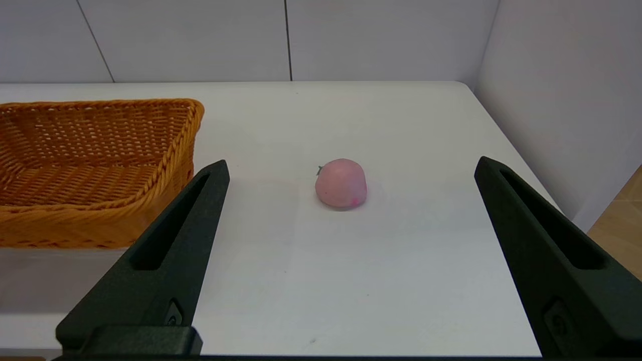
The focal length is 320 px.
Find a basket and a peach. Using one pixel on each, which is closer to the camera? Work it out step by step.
Basket: pixel (100, 165), depth ~ 47.1 cm
Peach: pixel (341, 183), depth ~ 38.1 cm
Comparison: 38.1 < 47.1
Answer: peach
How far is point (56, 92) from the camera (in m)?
0.709
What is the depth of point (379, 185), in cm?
44.2
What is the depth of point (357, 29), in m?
0.648
